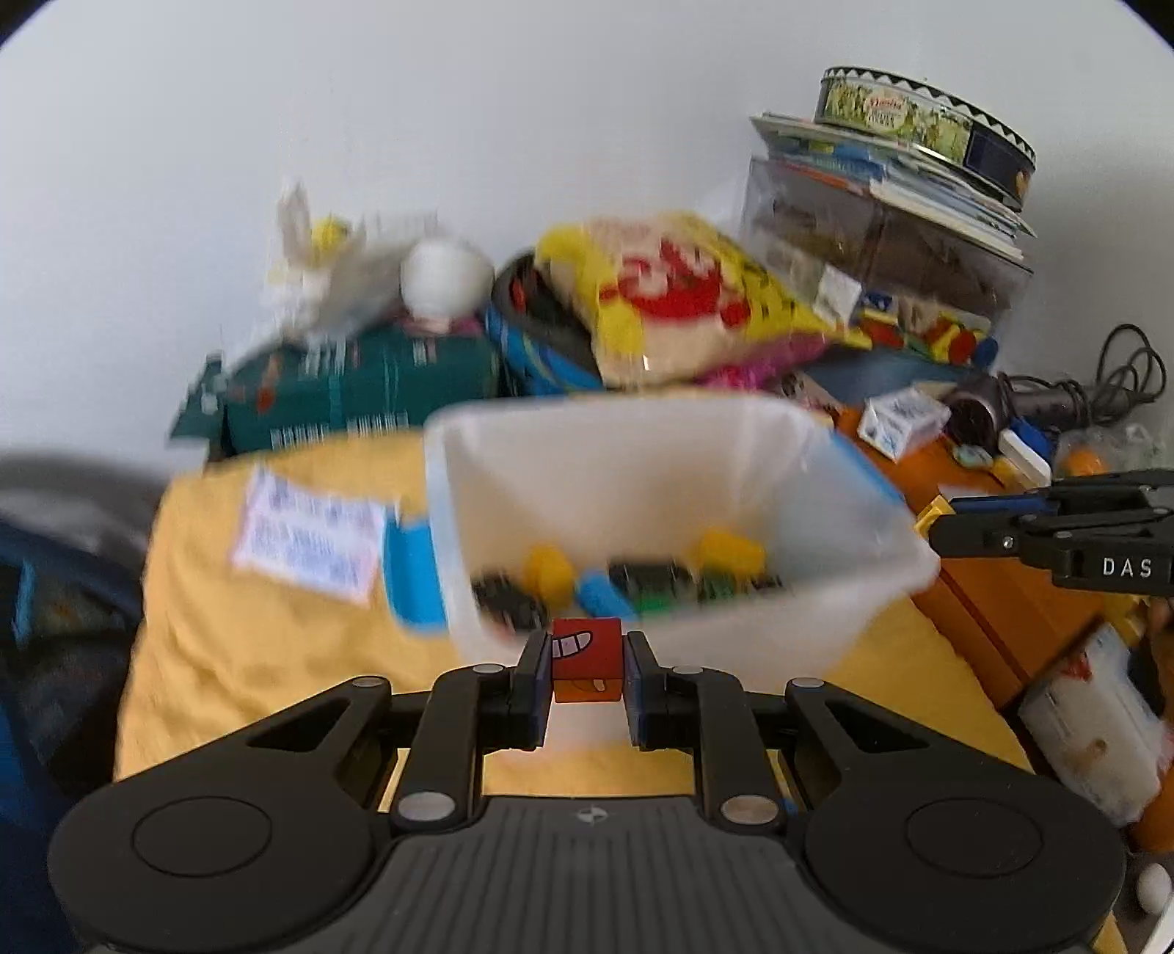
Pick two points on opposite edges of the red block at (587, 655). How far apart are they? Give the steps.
True span ≈ 2.3 cm
Edges: (587, 618), (589, 703)
Span in the image = √((589 - 587)² + (703 - 618)²) = 85 px
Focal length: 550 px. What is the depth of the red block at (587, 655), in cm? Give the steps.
Distance = focal length · true span / span in the image = 550 · 2.3 / 85 = 14.9 cm
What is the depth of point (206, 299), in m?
0.484
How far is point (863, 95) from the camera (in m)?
0.347
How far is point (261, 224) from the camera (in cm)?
45.4
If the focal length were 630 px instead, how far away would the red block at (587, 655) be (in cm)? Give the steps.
Distance = focal length · true span / span in the image = 630 · 2.3 / 85 = 17.0 cm
